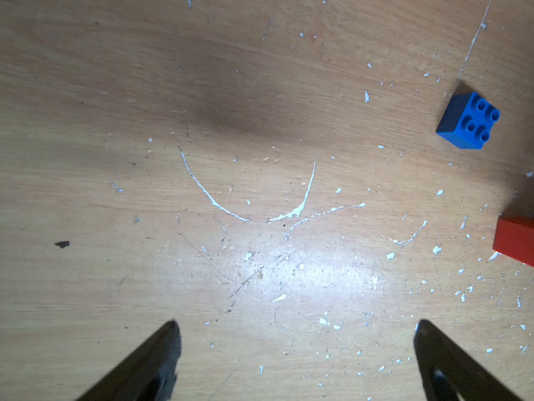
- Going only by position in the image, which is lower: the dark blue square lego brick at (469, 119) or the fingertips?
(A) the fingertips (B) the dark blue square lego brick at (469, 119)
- (A) the fingertips
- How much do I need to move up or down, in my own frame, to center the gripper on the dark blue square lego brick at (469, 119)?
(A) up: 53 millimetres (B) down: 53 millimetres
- (A) up: 53 millimetres
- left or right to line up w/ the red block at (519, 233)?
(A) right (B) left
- (A) right
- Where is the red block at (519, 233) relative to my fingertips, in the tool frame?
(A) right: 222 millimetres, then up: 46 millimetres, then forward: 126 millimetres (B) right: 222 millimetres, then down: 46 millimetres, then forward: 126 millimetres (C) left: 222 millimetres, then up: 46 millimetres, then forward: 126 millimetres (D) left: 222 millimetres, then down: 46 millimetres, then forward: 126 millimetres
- (B) right: 222 millimetres, then down: 46 millimetres, then forward: 126 millimetres
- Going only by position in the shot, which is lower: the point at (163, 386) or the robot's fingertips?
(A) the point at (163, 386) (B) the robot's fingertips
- (A) the point at (163, 386)
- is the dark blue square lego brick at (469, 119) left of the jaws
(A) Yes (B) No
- (B) No
